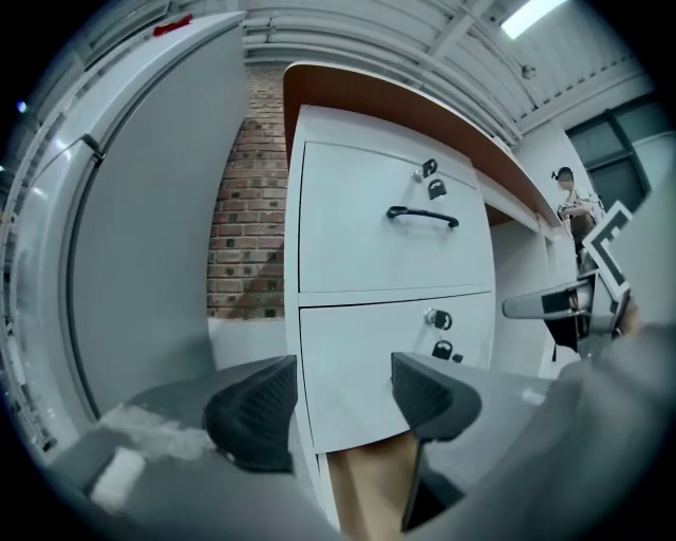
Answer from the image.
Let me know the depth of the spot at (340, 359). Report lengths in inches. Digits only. 5.7
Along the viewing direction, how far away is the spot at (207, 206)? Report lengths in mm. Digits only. 474
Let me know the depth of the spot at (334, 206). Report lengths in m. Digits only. 0.154
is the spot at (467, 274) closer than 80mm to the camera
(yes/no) no
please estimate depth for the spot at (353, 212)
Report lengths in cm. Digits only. 15.8
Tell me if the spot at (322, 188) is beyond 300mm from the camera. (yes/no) no
